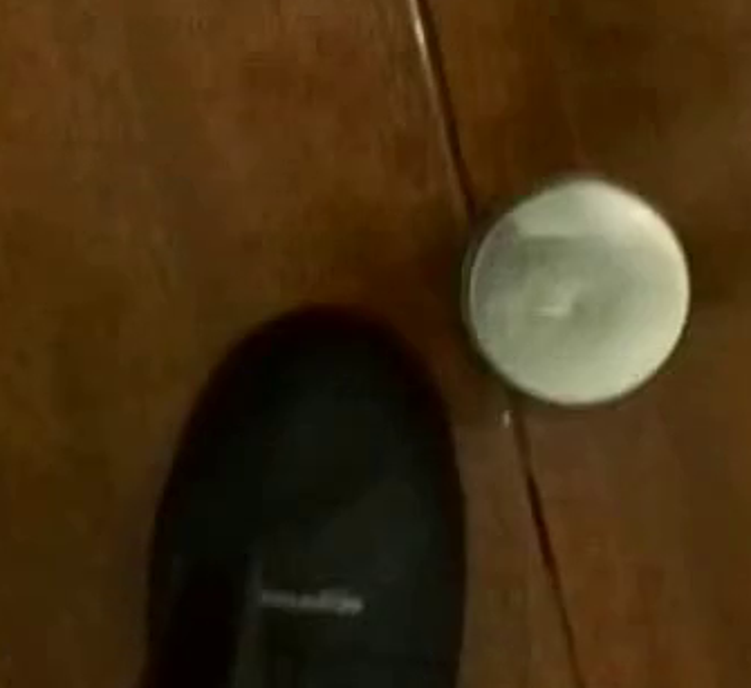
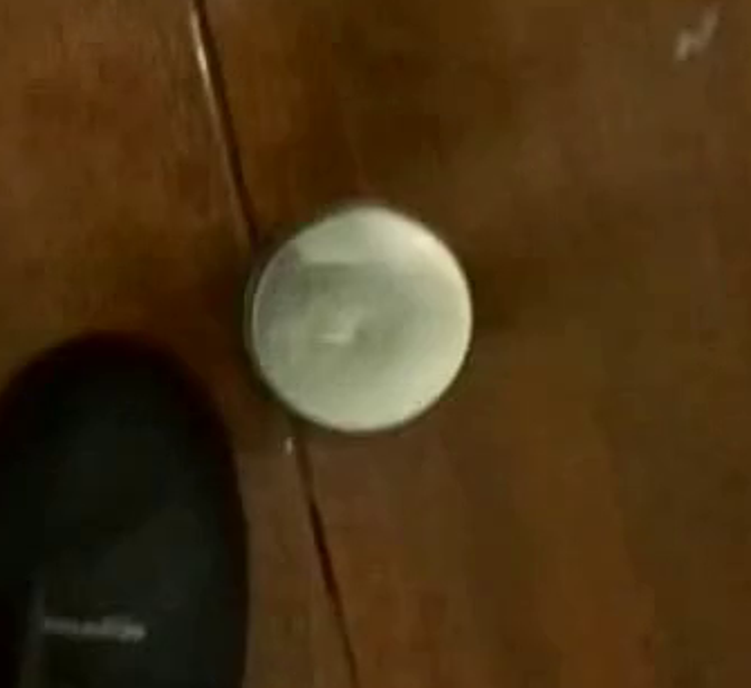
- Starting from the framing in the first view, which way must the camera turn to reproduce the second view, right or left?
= right
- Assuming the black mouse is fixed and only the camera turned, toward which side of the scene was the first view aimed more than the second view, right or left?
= left
